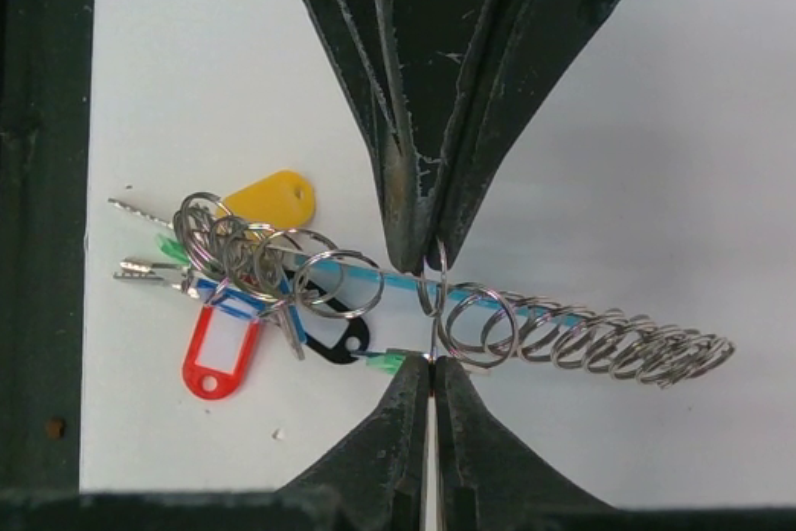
Is the red tag broader than 4 cm? Return JSON.
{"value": false}
On the screen, to get to the red tag, which vertical direction does the yellowish-tagged key need to take? Return JSON.
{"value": "down"}
